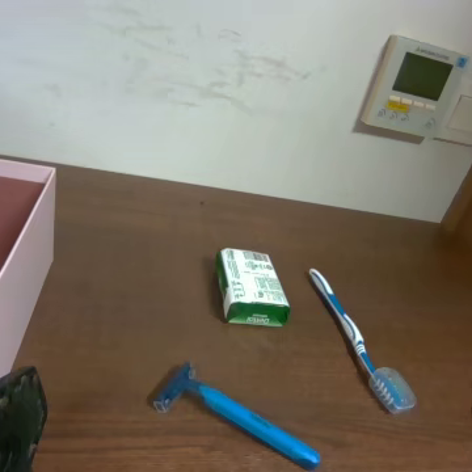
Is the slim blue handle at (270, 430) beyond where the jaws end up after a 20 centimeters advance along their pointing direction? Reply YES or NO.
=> NO
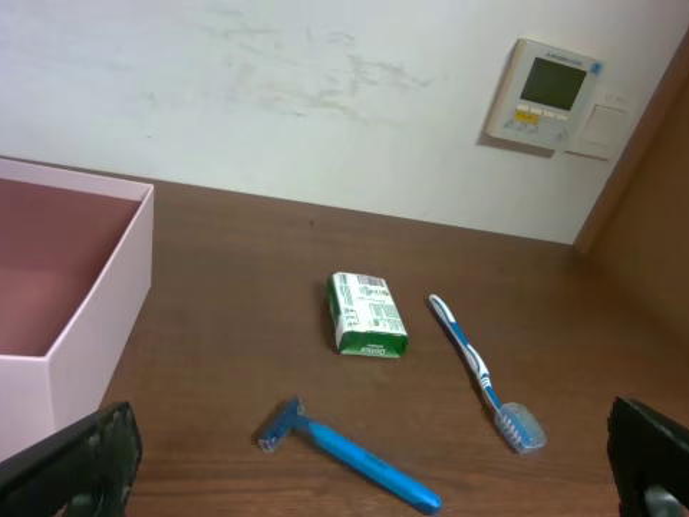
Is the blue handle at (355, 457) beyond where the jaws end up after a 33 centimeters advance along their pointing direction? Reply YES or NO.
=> NO
